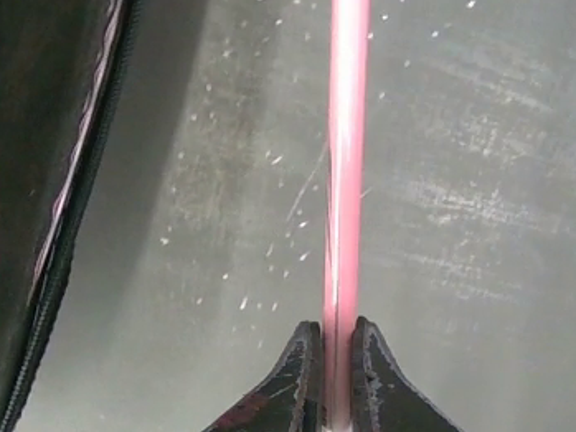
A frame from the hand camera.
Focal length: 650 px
<question>What distance is the point at (121, 215) from the camera at, in centimetres? A rough figure will do. Tell me briefly.</question>
<answer>Depth: 27 centimetres.</answer>
<question>Which is further into the scene, the point at (215, 10) or the point at (88, 325)? Tell me briefly.</question>
<answer>That's the point at (88, 325).</answer>
<question>What distance separates the point at (250, 353) from the camera, in centimetres? A rough figure will do. Tell me briefly.</question>
<answer>Roughly 28 centimetres.</answer>
<question>How far into the scene is the point at (281, 200), counting from the camera, in centimetres? A rough figure will do. Tell me briefly.</question>
<answer>That's 26 centimetres.</answer>
<question>camera to the point at (269, 48) distance pls
In centimetres, please. A rough figure will do. Tell me briefly.</question>
<answer>About 25 centimetres from the camera.</answer>
<question>What's the camera depth reading for the point at (127, 45), in centimetres? A rough figure will do. Tell me briefly.</question>
<answer>It's about 25 centimetres away.</answer>
